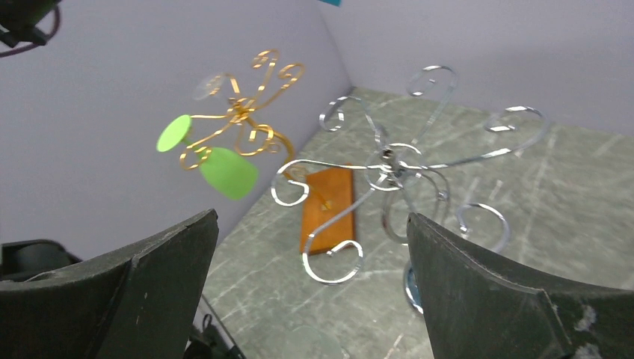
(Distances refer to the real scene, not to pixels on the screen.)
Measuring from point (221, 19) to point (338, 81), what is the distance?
389mm

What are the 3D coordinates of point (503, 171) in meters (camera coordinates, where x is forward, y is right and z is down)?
(0.605, 0.339, -0.012)

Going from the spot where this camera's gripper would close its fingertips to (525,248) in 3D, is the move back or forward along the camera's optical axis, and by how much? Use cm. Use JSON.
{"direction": "forward", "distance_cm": 36.1}

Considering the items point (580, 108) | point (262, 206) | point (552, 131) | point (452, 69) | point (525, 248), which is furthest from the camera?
point (262, 206)

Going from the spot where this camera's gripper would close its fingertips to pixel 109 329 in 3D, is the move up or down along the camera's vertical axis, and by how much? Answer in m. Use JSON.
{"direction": "down", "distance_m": 0.017}

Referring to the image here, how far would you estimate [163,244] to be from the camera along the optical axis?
0.330 ft

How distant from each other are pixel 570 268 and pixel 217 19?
2.572ft

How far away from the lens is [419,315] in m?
0.52

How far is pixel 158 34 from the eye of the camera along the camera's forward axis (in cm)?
62.6

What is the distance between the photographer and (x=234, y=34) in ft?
2.38

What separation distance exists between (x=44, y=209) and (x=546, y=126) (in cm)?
96.0

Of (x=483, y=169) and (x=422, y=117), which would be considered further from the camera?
(x=422, y=117)

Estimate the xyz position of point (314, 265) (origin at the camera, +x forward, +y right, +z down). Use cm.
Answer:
(67.3, -1.8, 18.1)

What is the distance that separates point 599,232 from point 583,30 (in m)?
0.30

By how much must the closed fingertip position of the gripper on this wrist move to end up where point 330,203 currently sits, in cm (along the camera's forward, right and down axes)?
(57.6, 2.2, 3.7)

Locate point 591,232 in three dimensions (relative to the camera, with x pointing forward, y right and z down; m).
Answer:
(0.483, 0.404, 0.082)

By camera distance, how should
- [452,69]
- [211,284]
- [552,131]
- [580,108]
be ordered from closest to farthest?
[580,108], [552,131], [452,69], [211,284]

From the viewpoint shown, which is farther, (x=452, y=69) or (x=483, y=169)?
(x=452, y=69)

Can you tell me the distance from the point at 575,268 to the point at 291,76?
2.357ft

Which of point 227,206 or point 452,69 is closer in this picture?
point 452,69

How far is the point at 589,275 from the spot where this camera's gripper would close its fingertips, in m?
0.50

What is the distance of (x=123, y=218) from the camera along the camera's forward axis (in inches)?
27.30

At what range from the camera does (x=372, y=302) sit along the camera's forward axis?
571 mm

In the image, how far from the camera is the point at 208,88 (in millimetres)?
721

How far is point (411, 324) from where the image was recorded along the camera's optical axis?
1.709 ft

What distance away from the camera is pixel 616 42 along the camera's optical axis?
0.46 metres

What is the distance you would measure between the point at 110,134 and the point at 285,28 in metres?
0.47
